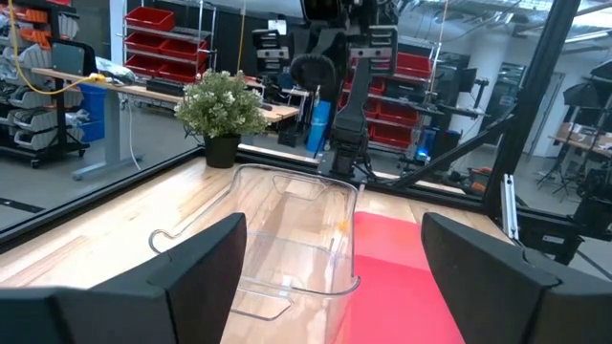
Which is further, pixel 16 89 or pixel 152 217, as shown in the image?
pixel 16 89

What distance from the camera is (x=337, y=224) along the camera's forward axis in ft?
1.85

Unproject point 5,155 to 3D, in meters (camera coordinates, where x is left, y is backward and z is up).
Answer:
(2.640, -2.669, 0.173)

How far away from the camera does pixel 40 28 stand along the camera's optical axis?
238.5cm

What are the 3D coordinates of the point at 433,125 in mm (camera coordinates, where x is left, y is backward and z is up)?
(-1421, -3506, 562)

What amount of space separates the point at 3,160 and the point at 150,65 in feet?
4.95

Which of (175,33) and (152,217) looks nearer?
(152,217)

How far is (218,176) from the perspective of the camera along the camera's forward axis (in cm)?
68.4

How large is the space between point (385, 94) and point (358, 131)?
10.042 ft

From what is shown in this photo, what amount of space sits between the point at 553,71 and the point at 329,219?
56.1cm

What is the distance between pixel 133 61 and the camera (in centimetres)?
311.5

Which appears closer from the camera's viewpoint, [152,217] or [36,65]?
[152,217]

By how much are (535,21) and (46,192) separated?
533.9 centimetres

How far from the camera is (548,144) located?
343.1 centimetres

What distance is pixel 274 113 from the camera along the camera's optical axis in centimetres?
207.2

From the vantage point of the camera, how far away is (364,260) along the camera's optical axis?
18.29 inches

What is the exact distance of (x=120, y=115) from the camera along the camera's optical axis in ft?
9.11

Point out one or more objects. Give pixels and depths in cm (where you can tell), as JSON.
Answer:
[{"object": "clear tray", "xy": [288, 240]}, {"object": "potted plant", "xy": [222, 115], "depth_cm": 65.1}]
